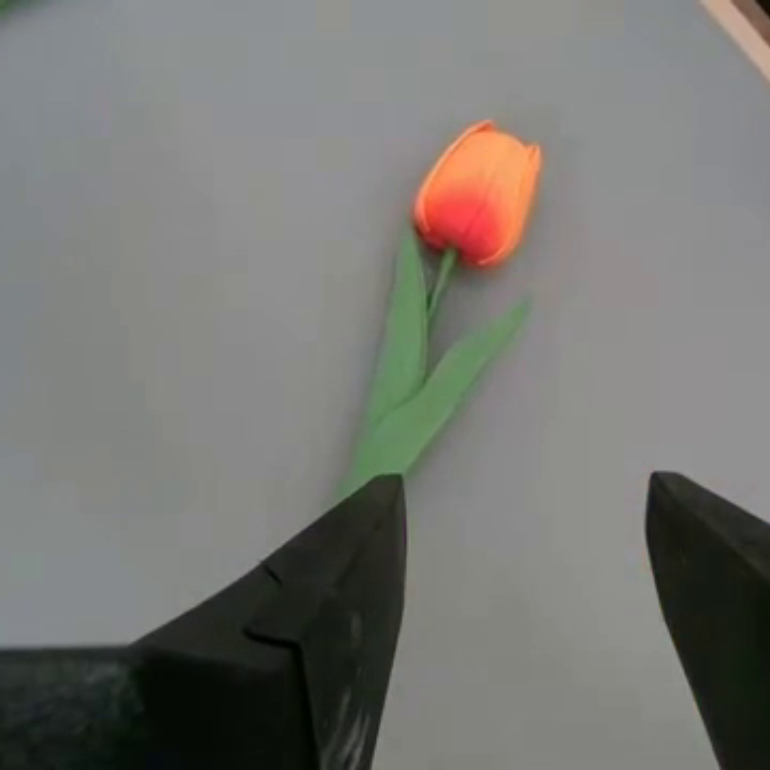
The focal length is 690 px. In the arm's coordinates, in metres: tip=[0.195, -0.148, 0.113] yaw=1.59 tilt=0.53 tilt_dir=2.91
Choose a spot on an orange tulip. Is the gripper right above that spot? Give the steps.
Orange tulip: pixel (475, 193)
Spot straight below the gripper: (444, 500)
Error right in the picture ≈ 0.006 m
Error up in the picture ≈ 0.093 m
Picture right, in the arm's axes = (cos(yaw), sin(yaw)) = (cos(1.59), sin(1.59)) = (-0.019, 1.000)
Picture up, in the arm's axes = (-sin(yaw), cos(yaw)) = (-1.000, -0.019)
Move = error right × picture right + error up × picture up = 0.006 × (-0.019, 1.000) + 0.093 × (-1.000, -0.019) = (-0.093, 0.004) m
Target = tip + move = (0.195, -0.148) + (-0.093, 0.004) = (0.102, -0.144) m
Distance to move = √((-0.093)² + 0.004²) = 0.093 m
Lined up (within 0.02 m)? 0.093 ≥ 0.02, so no
